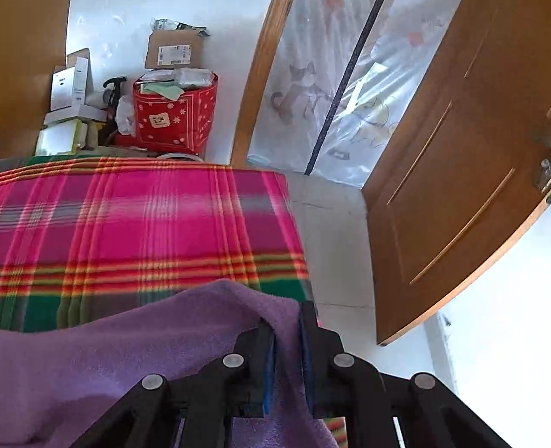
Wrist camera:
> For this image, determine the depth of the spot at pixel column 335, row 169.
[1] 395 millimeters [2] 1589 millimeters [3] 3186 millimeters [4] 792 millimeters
[2] 1589 millimeters
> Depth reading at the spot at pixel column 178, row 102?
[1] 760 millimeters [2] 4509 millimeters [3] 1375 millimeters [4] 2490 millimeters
[1] 760 millimeters
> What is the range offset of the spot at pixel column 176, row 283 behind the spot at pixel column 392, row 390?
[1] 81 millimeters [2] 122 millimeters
[2] 122 millimeters
